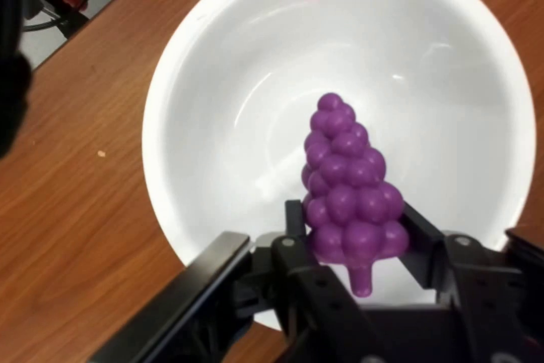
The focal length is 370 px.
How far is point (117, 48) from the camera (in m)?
0.253
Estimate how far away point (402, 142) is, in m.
0.255
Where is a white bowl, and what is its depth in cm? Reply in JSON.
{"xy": [207, 130], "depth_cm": 24.3}
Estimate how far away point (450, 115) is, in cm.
22.9
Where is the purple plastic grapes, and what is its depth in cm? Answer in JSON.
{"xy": [350, 176], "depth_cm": 13.8}
